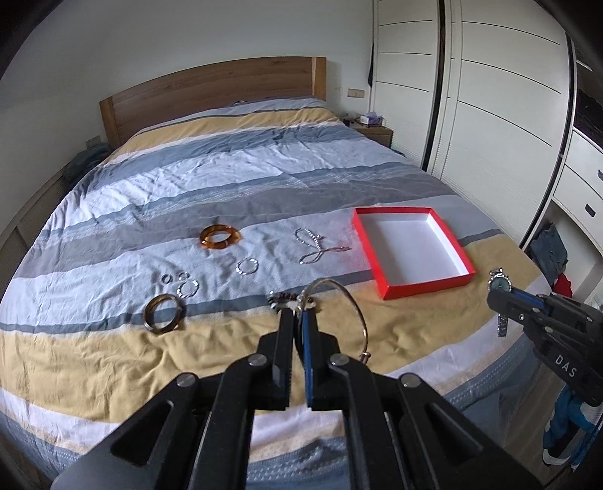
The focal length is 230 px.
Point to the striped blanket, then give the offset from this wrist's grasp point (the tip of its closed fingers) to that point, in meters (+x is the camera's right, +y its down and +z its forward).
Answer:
(226, 170), offset (-0.253, -0.329, 0.622)

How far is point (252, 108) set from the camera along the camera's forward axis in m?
1.315

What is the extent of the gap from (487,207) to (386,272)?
1172 millimetres

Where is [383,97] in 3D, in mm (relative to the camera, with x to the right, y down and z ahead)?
(749, -1375, 1598)

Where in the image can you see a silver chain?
[318, 247]

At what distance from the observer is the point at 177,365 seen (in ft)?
0.887

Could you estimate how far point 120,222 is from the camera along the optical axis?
1.758 ft

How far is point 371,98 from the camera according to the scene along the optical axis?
1761 millimetres

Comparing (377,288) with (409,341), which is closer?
(409,341)

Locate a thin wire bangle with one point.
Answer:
(363, 329)

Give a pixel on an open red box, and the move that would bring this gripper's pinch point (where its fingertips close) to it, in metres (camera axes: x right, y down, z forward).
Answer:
[410,251], offset (0.232, -0.040, 0.311)

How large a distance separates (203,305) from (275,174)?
49.5 cm

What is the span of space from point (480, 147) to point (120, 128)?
8.333ft

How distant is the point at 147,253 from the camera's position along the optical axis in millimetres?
435

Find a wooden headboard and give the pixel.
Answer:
(210, 94)

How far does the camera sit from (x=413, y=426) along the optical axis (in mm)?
43

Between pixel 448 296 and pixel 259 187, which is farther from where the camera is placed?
pixel 259 187

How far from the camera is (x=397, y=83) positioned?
1.376 m

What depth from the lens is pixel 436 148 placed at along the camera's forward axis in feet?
4.254

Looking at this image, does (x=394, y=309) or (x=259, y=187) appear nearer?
(x=394, y=309)

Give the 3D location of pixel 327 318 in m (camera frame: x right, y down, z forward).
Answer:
(0.044, 0.097, 0.339)

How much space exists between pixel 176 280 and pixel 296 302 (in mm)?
225

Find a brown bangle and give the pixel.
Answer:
[163,312]
